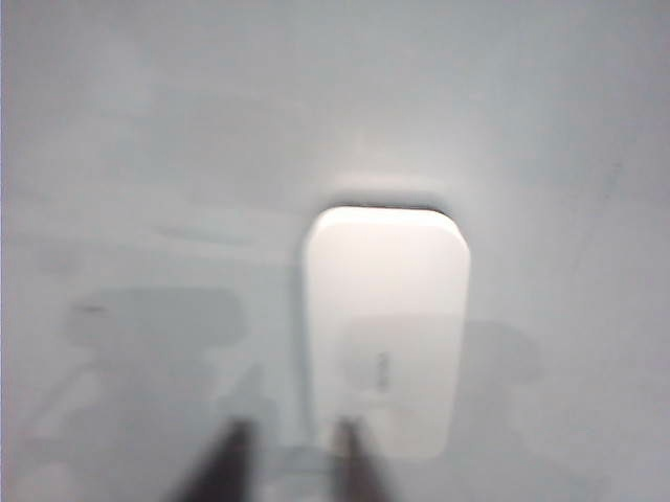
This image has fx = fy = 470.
What's the distance from my viewpoint to point (x=130, y=168) (inches)? Leave out the unit.
7.5

Point (x=197, y=18) — depth (inches)? Leave out the unit.
6.3

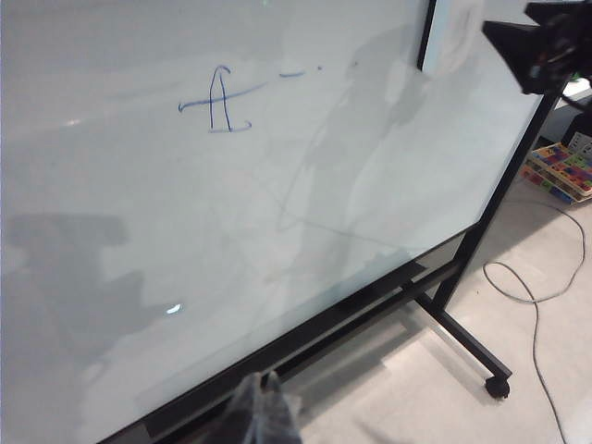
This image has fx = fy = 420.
What's the distance from my viewpoint to point (x=120, y=281) (inches)? Leave out the unit.
16.6

Point (x=554, y=138) — depth (inches)? Leave out the unit.
88.1

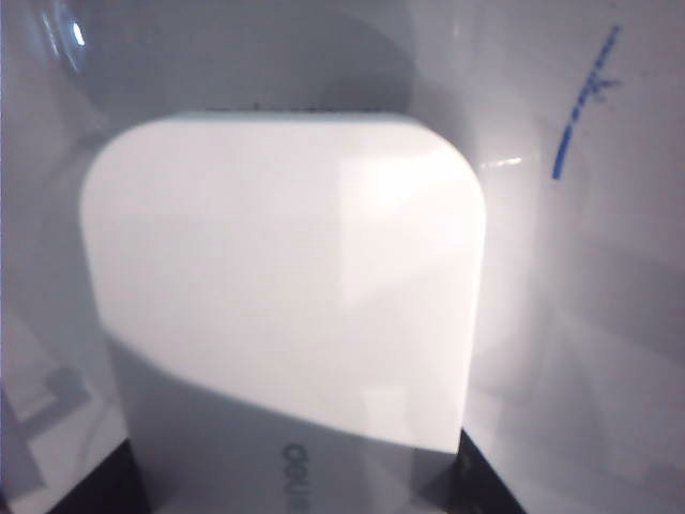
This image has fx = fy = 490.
What's the distance from my viewpoint to point (x=254, y=481) (inches)? Leave out the unit.
3.7

Point (x=305, y=363) — depth (inches)? Leave out the unit.
3.4

